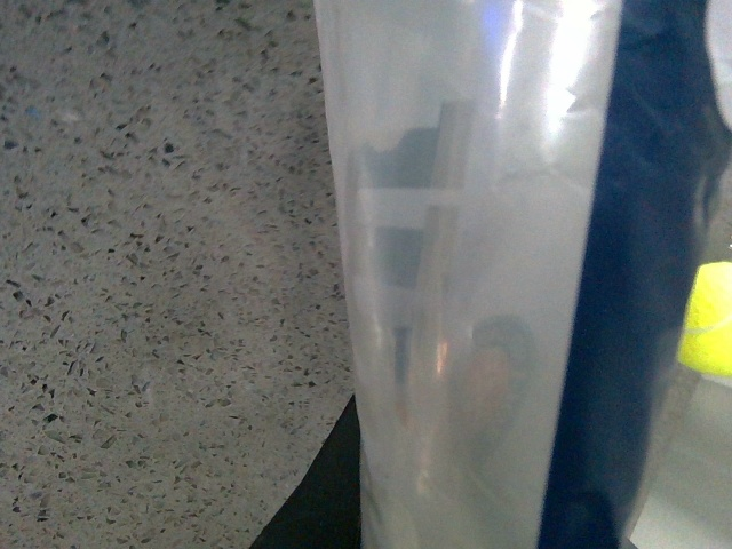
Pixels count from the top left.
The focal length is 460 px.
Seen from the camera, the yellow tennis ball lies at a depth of 244 mm.
